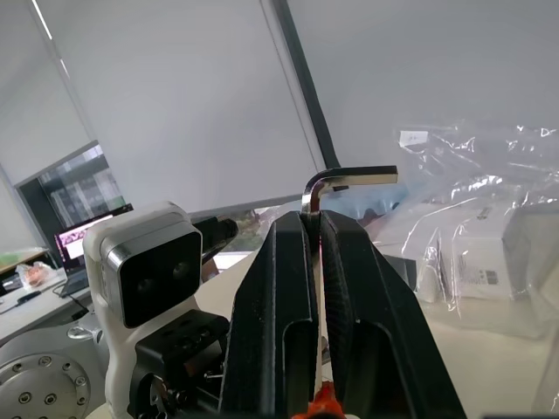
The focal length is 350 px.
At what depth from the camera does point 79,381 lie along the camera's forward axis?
19.2 centimetres

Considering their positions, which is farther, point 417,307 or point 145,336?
point 145,336

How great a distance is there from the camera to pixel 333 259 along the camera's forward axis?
0.249ft

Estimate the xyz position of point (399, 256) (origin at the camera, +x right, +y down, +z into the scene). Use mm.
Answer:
(139, 53, 388)

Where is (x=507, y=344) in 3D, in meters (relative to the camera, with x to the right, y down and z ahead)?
(0.198, 0.116, 0.293)

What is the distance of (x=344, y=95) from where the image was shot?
84.9 cm

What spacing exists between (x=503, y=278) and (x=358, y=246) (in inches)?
13.27

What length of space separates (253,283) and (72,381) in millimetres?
181

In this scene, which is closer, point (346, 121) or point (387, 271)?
point (387, 271)

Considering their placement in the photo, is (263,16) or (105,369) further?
(263,16)

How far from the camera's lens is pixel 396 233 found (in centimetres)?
40.6

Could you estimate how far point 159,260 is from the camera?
5.62 inches

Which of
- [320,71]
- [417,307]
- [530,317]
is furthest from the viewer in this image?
[320,71]

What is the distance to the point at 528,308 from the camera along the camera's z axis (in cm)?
30.8

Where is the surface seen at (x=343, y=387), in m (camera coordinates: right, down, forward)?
(0.013, 0.034, 0.066)

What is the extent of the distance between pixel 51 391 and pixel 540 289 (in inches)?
15.01

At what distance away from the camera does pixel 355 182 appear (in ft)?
0.345

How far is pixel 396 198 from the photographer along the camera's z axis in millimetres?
525

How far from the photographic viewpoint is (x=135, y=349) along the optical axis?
6.06 inches

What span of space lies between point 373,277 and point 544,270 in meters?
0.337

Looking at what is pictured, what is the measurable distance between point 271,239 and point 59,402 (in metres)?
0.182

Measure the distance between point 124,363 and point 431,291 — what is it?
31.8 centimetres

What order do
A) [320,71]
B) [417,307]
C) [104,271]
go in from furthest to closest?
1. [320,71]
2. [104,271]
3. [417,307]
